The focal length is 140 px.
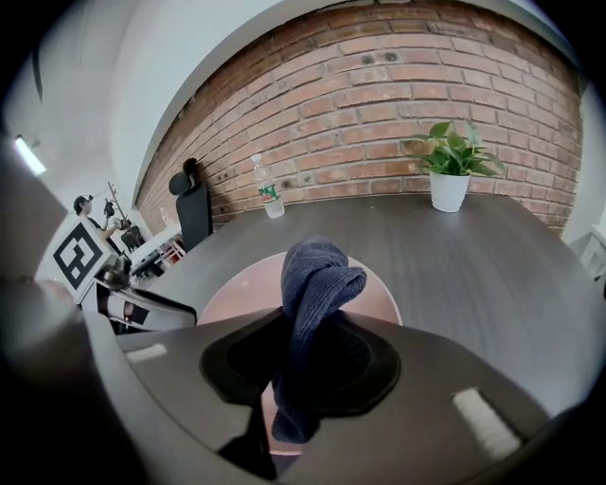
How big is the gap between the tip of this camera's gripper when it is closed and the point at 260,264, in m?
0.151

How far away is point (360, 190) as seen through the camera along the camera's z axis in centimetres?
46.7

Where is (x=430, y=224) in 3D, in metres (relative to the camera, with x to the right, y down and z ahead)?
(0.279, -0.028, 0.252)

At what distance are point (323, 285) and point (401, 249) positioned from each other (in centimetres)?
22.3

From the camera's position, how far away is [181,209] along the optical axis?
2.540ft

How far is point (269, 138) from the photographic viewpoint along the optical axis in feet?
1.554

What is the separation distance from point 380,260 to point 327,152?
39.3 cm

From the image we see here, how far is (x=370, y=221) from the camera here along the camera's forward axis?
0.331m

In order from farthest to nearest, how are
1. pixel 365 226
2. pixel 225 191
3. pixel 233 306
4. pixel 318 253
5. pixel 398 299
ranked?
1. pixel 225 191
2. pixel 365 226
3. pixel 233 306
4. pixel 398 299
5. pixel 318 253

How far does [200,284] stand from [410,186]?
665 mm

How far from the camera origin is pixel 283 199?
1.986 ft

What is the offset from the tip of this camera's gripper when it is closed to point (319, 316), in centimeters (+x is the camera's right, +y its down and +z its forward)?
(1.5, -1.4, -4.2)

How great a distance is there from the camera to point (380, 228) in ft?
0.967

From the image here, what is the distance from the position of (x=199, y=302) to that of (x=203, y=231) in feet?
1.825

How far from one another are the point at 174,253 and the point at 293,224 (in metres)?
1.283

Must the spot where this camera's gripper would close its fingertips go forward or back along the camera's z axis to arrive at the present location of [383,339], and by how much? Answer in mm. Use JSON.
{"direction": "back", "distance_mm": 56}

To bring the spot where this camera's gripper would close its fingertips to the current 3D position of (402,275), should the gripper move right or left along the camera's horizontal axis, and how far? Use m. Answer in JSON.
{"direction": "right", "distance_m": 0.155}

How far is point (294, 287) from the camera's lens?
89mm

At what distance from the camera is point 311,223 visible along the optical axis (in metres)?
0.401

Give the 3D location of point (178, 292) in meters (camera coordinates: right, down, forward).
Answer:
(-0.313, 0.137, 0.278)

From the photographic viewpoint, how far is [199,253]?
432 mm

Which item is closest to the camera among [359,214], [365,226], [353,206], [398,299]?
[398,299]

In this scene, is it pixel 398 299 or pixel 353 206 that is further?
pixel 353 206

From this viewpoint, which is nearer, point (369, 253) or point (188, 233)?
point (369, 253)

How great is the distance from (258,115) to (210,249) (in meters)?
0.526

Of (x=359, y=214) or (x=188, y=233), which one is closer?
(x=359, y=214)

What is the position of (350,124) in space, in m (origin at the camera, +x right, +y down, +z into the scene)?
(0.146, -0.349, 0.359)
